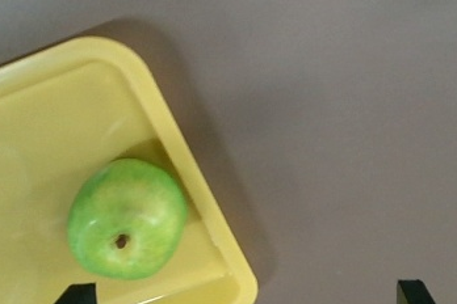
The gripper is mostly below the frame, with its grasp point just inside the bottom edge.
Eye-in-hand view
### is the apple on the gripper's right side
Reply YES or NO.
NO

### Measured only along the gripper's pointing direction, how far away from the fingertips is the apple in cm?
roughly 16.0 centimetres

